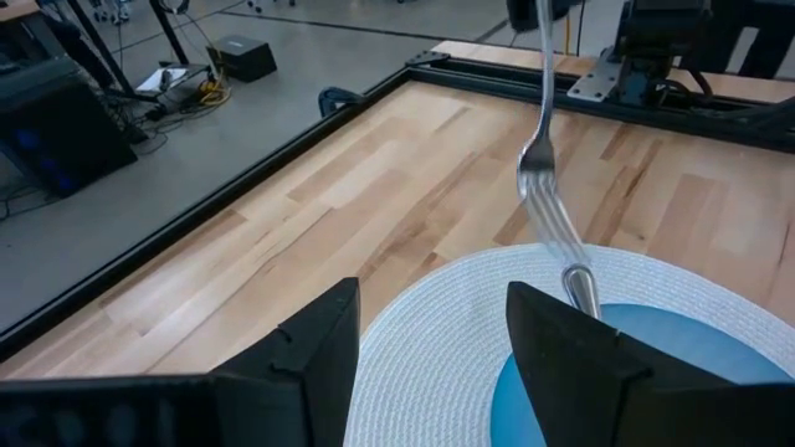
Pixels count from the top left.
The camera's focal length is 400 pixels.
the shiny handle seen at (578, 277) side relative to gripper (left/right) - Right.
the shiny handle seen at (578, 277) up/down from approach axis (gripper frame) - Down: 6.5 cm.
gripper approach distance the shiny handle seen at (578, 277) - 13.8 cm.
